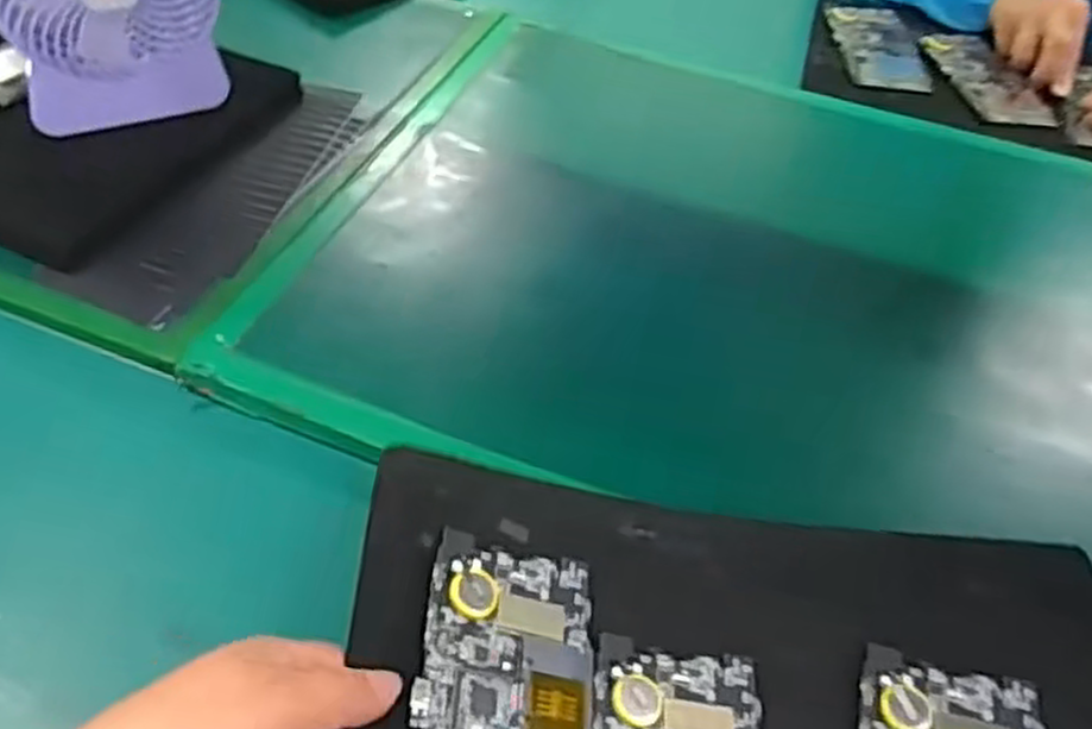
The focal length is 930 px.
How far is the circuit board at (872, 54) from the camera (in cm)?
89.2
